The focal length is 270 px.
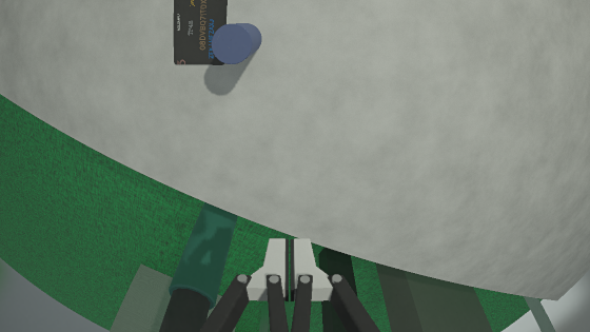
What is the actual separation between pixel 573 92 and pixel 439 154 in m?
0.261

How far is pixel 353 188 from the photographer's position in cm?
30.7

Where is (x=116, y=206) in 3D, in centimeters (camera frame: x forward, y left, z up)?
(138.3, 110.4, -25.3)

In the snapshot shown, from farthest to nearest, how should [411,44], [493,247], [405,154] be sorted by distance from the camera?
[493,247], [405,154], [411,44]

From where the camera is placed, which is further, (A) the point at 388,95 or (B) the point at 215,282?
(B) the point at 215,282

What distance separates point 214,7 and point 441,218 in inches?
14.93

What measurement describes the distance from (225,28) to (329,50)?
0.100 m

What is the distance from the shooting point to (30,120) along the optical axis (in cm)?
107.7

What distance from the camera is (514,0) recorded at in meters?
0.182

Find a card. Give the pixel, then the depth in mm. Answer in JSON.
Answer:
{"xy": [198, 19], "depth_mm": 212}

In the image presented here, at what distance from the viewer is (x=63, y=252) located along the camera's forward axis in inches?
68.27

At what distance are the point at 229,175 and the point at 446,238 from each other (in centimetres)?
33.0

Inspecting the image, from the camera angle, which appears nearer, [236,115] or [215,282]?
[236,115]

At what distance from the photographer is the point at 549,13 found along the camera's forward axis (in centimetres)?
17.9

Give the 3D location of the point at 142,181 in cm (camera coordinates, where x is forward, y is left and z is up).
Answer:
(128.2, 82.4, -8.9)

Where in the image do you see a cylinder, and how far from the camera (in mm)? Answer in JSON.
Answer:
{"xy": [235, 42], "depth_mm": 176}

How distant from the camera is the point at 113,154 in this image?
28.7cm

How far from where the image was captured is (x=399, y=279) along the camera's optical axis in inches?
49.04

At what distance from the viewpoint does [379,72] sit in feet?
0.779
